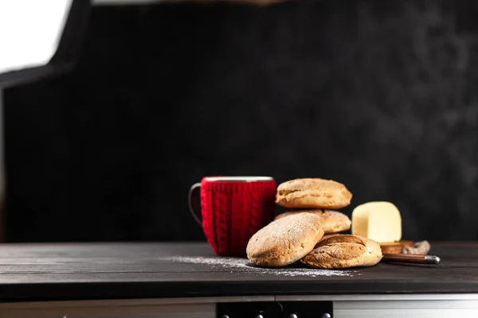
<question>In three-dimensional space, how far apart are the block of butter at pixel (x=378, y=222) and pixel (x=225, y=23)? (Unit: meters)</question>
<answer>Straight line: 0.48 m.</answer>
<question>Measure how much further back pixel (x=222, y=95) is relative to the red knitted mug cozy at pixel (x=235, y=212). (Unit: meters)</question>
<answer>Around 0.33 m deeper.</answer>
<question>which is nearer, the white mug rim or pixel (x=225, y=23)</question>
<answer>The white mug rim, I think.</answer>
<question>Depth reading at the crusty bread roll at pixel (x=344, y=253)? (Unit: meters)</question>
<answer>I'd estimate 1.01 m.</answer>
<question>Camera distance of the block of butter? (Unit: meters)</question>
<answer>Close to 1.13 m.</answer>
